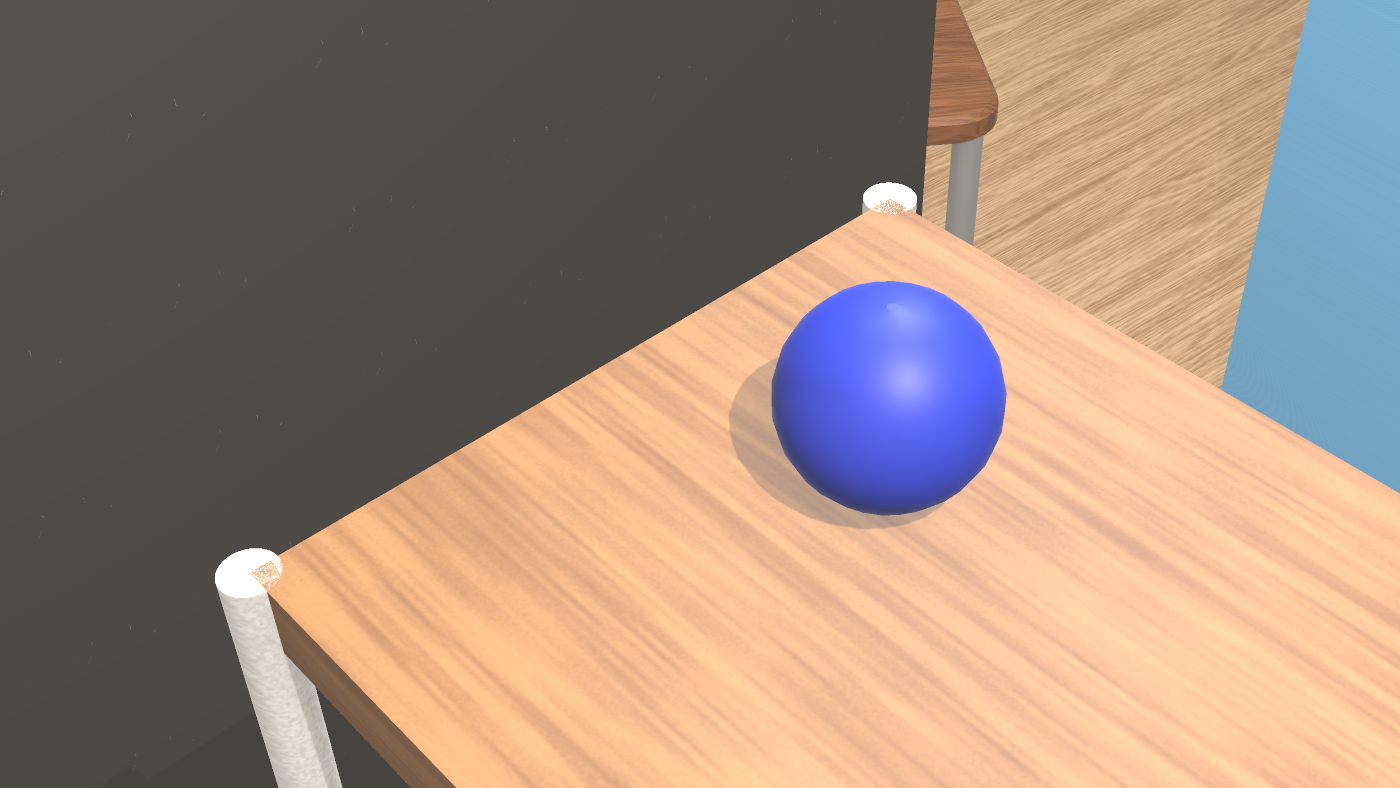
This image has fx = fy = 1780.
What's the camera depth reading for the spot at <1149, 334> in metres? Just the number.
2.053

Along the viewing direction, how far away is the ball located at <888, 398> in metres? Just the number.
0.283

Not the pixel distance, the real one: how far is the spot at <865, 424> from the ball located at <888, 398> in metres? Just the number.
0.006

